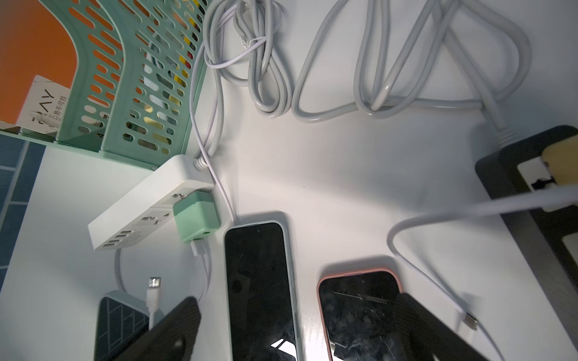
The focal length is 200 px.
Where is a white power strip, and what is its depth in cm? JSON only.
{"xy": [141, 211], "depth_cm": 22.3}
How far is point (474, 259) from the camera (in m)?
0.163
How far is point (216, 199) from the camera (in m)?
0.244
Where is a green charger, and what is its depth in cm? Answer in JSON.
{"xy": [193, 209], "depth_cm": 22.2}
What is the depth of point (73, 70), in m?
0.237
